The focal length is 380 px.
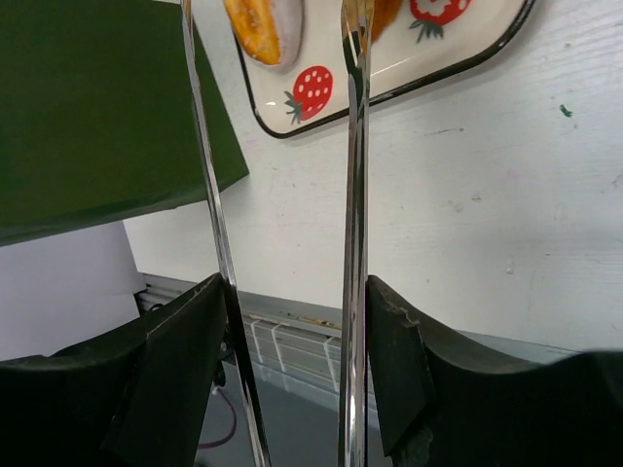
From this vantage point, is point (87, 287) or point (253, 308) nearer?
point (253, 308)

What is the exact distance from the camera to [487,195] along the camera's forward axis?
0.260m

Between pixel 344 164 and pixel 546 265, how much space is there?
0.179 meters

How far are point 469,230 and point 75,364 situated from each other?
0.266m

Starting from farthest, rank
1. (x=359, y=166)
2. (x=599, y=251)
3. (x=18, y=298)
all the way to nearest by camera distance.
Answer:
(x=18, y=298)
(x=599, y=251)
(x=359, y=166)

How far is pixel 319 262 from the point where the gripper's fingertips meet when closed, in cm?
25.5

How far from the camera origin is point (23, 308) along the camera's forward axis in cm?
73.5

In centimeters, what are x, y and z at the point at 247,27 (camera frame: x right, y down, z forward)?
(-5.5, -18.1, 32.3)

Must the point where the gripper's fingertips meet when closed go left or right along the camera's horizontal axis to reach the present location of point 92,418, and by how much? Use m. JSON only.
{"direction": "left", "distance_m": 0.028}

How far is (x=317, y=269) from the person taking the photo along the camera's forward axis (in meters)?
0.409

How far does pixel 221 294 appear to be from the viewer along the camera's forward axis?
138mm

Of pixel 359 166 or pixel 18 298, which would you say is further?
pixel 18 298

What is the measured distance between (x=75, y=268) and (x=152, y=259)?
0.594 feet

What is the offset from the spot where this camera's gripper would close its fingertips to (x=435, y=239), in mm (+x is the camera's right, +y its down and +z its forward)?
(103, -16, 149)

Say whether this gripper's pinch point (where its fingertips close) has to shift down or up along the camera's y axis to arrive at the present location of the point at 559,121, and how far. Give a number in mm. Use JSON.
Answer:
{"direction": "up", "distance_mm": 85}

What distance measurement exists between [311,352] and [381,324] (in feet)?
1.219

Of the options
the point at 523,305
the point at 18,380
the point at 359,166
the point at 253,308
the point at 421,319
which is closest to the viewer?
the point at 18,380

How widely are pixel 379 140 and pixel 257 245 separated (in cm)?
22.7

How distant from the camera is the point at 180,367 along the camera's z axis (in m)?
0.096

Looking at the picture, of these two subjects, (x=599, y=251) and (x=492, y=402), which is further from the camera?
(x=599, y=251)

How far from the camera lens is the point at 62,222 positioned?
342mm

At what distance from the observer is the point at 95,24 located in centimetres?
36.2

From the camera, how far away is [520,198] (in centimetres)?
24.6

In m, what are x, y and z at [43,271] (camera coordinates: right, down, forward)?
(-0.539, 0.065, 0.756)

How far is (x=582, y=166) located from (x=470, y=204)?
2.79 inches

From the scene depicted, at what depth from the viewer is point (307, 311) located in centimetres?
44.8

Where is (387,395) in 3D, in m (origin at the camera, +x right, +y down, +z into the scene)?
(0.021, 0.043, 0.104)
